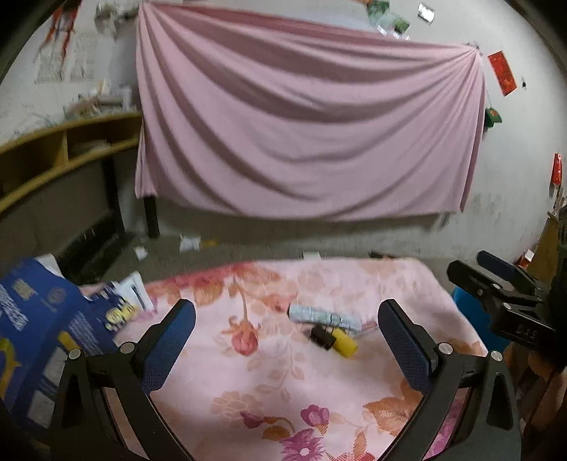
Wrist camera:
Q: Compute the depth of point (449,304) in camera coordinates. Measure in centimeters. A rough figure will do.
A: ~23 cm
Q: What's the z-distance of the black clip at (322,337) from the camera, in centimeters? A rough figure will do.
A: ~18 cm
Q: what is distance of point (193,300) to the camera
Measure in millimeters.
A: ~205 mm
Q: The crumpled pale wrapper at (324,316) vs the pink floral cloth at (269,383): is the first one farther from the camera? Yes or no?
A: Yes
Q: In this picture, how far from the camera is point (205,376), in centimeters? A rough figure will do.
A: ~13 cm
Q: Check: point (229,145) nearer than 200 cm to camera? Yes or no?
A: Yes
